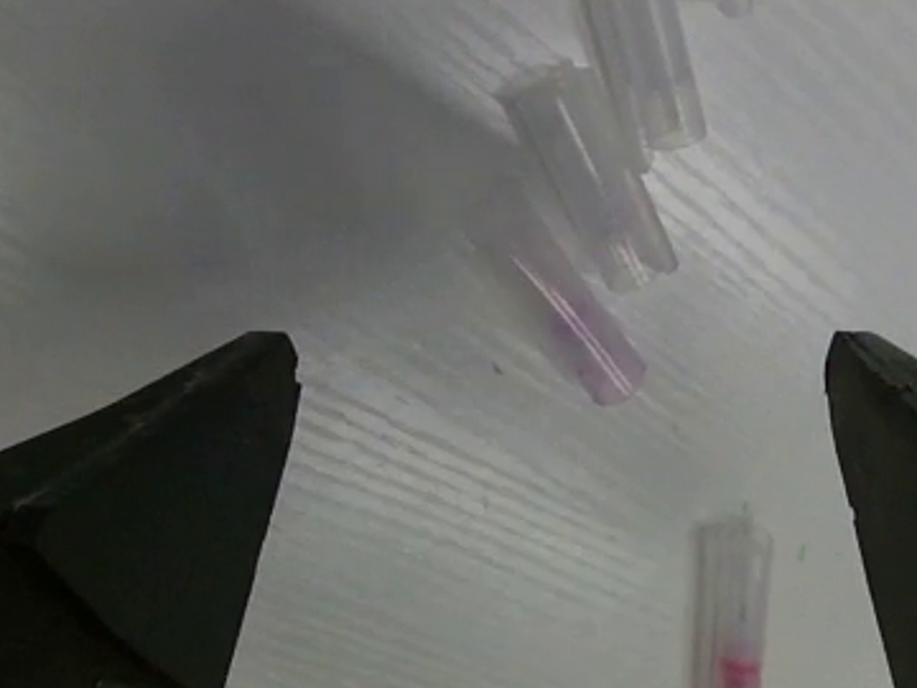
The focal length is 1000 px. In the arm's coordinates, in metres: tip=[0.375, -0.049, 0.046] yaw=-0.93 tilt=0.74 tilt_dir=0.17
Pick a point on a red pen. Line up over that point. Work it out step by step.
Red pen: at (734, 546)
Going straight down, the gripper lands at: (495, 293)
Error right in the image ≈ 0.053 m
Error up in the image ≈ -0.064 m
Image right, in the arm's axes = (cos(yaw), sin(yaw)) = (cos(-0.93), sin(-0.93)) = (0.598, -0.802)
Image up, in the arm's axes = (-sin(yaw), cos(yaw)) = (0.802, 0.598)
Move = error right * image right + error up * image up = 0.053 * (0.598, -0.802) + (-0.064) * (0.802, 0.598) = (-0.020, -0.081) m
Goal = tip + move = (0.375, -0.049) + (-0.020, -0.081) = (0.355, -0.130) m
Distance to move = sqrt((-0.020)^2 + (-0.081)^2) = 0.083 m
Lined up before moving (within 0.02 m)? 0.083 >= 0.02, so no
